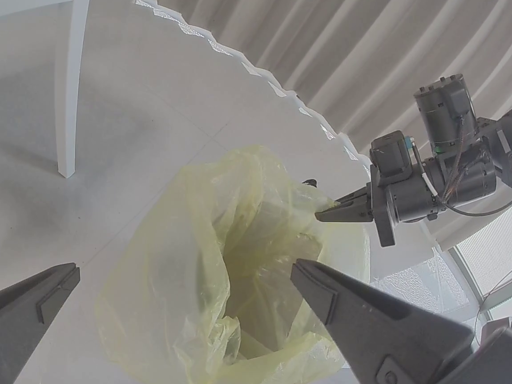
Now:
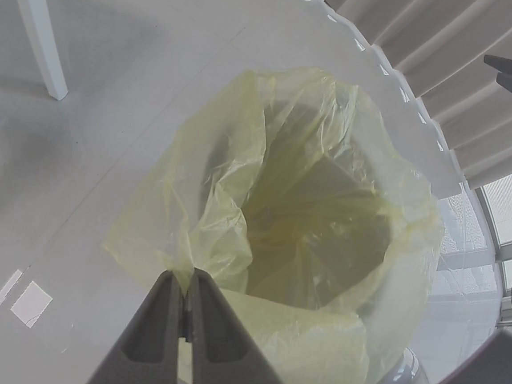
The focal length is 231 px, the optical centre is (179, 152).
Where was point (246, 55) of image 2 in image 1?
[227, 150]
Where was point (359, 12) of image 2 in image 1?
[328, 104]
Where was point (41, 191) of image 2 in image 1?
[43, 257]
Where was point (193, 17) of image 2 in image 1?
[183, 113]
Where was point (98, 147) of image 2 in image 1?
[97, 224]
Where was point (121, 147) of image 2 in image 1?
[117, 226]
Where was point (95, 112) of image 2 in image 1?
[97, 193]
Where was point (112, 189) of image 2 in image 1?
[107, 262]
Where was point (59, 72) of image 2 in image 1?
[72, 155]
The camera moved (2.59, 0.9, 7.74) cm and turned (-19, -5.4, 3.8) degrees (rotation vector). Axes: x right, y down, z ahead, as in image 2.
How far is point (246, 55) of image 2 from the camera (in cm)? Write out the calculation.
Match in image 1: (227, 150)
Lens distortion: too large to triangulate
Depth ≈ 56.6 cm
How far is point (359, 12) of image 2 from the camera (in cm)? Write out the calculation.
Match in image 1: (328, 104)
Lens distortion: too large to triangulate
Depth ≈ 80.3 cm
